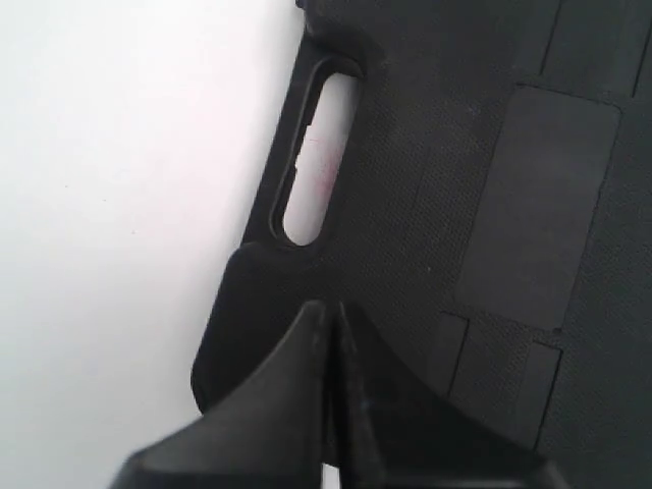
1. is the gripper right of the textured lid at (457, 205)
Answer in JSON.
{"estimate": false}
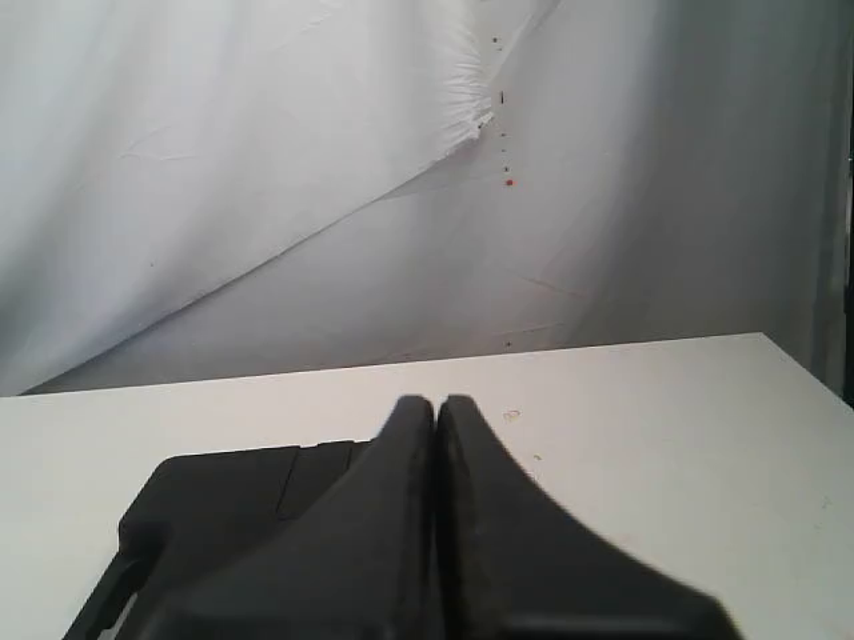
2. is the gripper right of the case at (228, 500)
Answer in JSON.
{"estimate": true}
